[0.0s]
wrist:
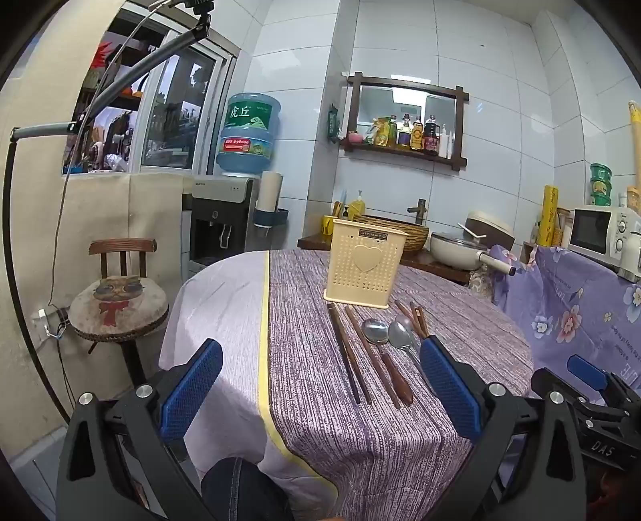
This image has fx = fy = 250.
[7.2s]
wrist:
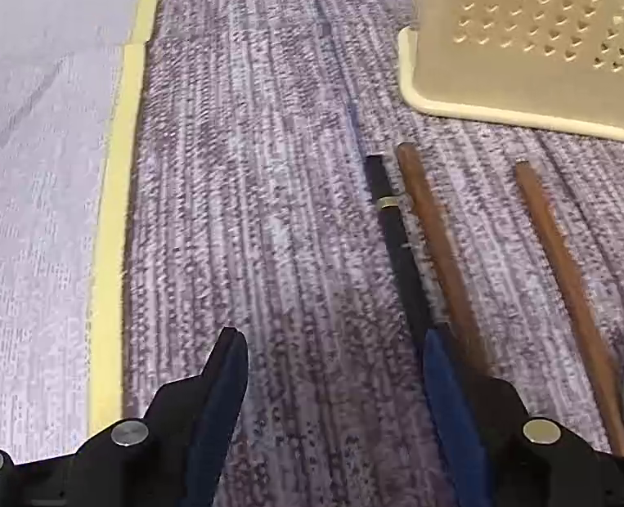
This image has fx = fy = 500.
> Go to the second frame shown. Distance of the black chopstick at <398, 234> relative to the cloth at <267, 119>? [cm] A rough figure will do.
7 centimeters
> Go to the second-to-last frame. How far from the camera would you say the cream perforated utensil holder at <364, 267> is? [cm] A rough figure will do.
46 centimeters
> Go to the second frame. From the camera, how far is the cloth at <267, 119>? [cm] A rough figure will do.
19 centimeters
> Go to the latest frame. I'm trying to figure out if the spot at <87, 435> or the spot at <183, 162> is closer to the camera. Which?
the spot at <87, 435>
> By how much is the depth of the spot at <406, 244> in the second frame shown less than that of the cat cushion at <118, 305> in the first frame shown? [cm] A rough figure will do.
31 centimeters
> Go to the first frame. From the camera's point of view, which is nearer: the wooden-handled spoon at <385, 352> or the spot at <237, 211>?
the wooden-handled spoon at <385, 352>
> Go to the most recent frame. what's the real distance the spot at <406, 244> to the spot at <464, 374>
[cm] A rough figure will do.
7 centimeters
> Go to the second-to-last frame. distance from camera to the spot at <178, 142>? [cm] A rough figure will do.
92 centimeters
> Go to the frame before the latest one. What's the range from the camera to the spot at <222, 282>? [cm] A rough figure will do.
48 centimeters
